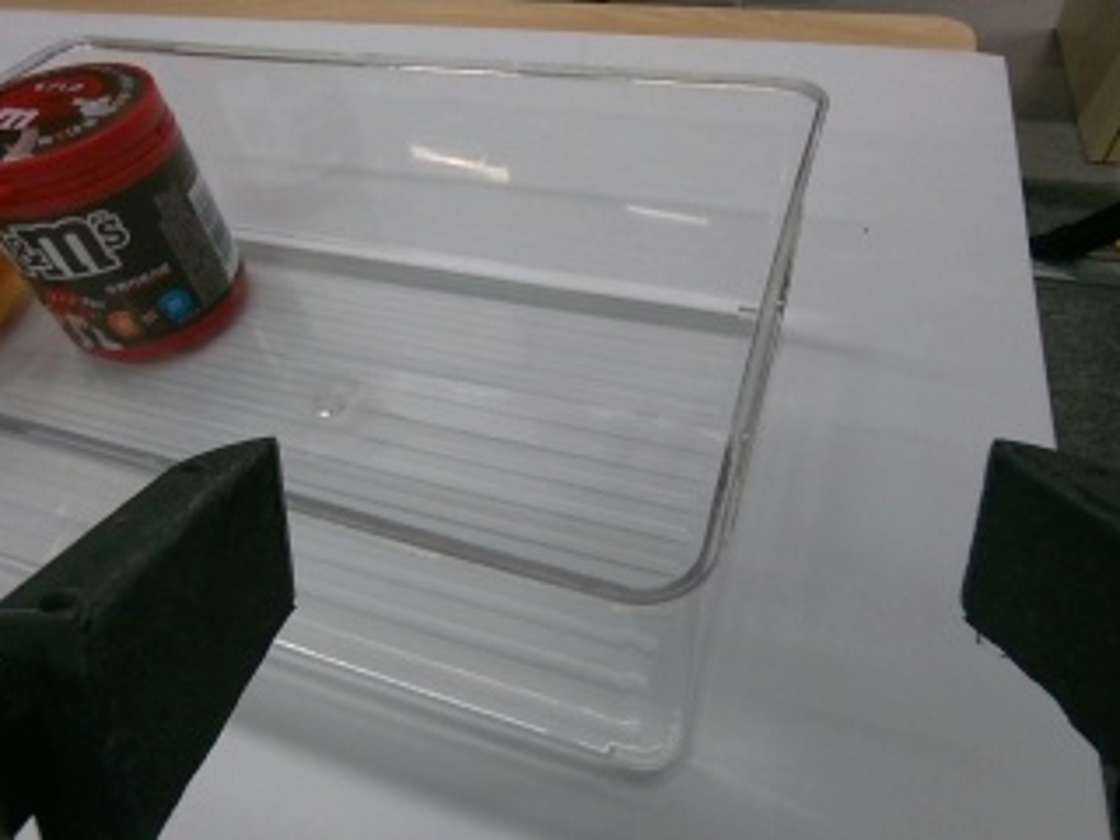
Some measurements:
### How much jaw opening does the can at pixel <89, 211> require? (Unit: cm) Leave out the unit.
6.0

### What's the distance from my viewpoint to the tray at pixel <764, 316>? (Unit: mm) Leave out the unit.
246

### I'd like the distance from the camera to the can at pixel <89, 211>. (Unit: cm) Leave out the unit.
21.6

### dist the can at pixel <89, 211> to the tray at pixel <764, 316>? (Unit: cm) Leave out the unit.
20.5

